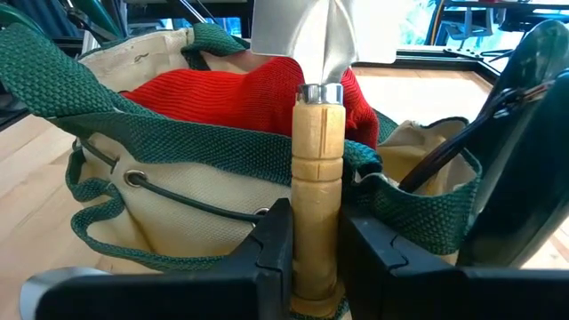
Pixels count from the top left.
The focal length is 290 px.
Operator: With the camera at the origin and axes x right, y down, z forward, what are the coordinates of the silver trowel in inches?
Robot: (0.5, -1.5, 3.3)
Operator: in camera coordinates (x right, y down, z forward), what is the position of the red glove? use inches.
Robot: (-0.8, -1.0, 5.1)
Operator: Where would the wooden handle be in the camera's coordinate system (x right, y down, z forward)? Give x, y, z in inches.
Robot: (0.3, -0.5, 3.4)
